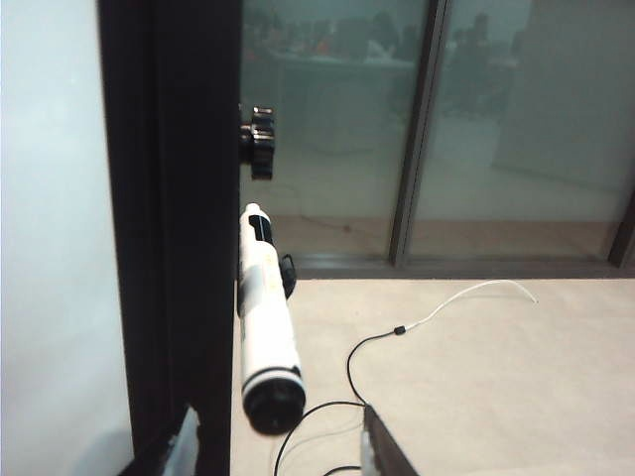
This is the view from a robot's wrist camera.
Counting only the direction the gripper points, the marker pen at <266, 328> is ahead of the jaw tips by 32 millimetres.
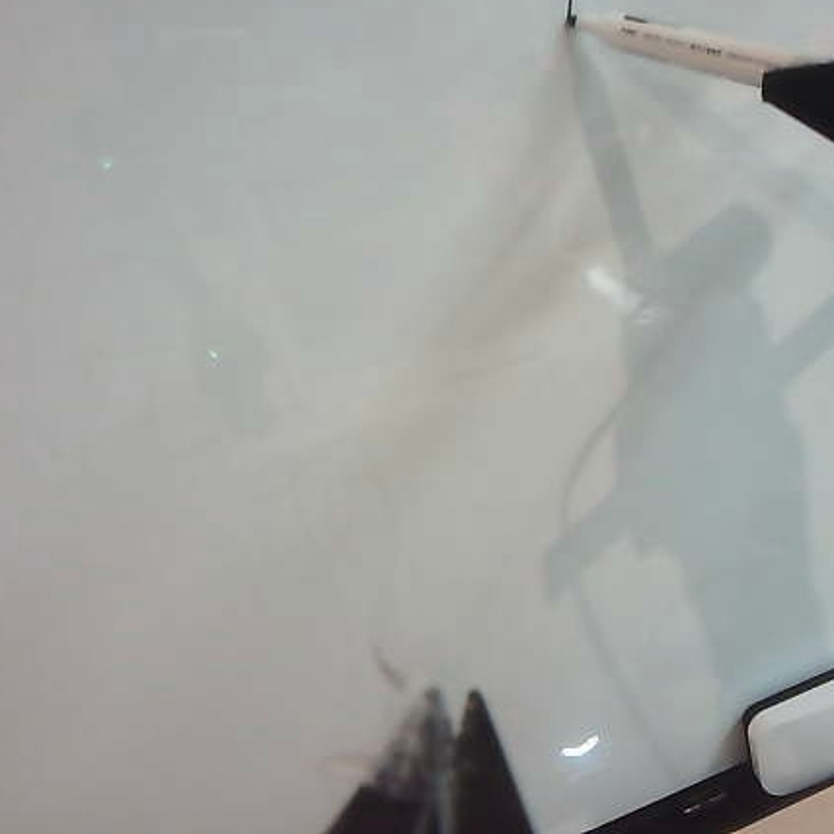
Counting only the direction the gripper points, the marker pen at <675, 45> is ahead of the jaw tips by 329 millimetres.
